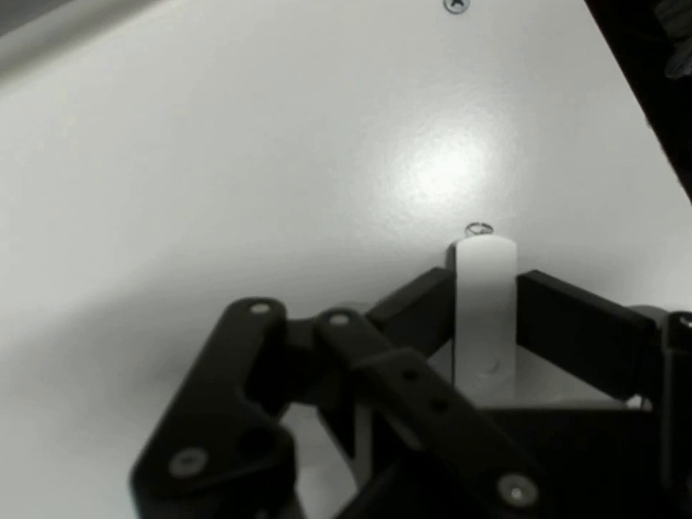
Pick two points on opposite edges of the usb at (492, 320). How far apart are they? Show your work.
Actual size ≈ 1.9 cm
Edges: (455, 320), (516, 320)
Size in the image = 516 − 455 = 61 px
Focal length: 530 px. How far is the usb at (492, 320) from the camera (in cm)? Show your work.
Distance = focal length × actual size / size in the image = 530 × 1.9 / 61 = 16.5 cm
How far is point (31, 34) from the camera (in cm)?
18.6
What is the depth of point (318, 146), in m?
0.181
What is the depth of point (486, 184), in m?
0.178
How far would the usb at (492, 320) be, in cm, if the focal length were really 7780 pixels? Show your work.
Distance = focal length × actual size / size in the image = 7780 × 1.9 / 61 = 242.3 cm
